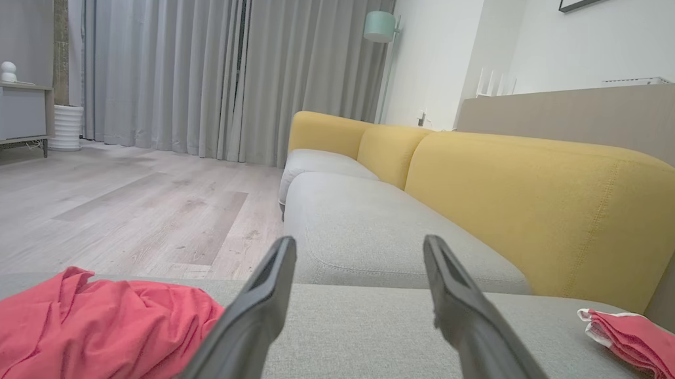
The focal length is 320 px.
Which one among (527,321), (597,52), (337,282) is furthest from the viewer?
(597,52)

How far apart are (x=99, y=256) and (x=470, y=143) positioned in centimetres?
142.5

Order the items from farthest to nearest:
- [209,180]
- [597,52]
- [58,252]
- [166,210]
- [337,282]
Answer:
[209,180], [166,210], [597,52], [58,252], [337,282]

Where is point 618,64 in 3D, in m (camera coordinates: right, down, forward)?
(1.141, -0.515, 1.248)

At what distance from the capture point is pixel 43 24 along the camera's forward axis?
2.649 meters

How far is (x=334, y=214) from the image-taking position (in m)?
0.881

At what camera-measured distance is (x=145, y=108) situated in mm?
3352

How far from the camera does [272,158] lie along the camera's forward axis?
11.941ft

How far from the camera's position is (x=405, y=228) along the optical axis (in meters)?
0.832

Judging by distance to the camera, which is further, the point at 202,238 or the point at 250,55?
the point at 250,55

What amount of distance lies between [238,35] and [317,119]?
1.351 m

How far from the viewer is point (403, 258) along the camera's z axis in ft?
2.231

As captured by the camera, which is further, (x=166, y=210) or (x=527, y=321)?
(x=166, y=210)

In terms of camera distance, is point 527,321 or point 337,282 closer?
point 527,321

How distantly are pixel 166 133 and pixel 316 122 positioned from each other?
168.0 cm

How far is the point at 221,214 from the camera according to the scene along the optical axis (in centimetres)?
179.8

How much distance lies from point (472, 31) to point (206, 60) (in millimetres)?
2556

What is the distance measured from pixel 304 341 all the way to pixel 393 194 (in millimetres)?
1084

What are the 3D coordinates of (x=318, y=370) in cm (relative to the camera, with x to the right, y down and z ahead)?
(-1.7, 16.3, 27.6)

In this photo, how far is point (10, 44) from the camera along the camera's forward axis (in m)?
2.347

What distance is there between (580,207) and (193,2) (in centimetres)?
367.7

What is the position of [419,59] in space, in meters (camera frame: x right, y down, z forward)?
(0.659, -1.039, 2.639)

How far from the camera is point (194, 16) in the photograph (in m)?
3.271
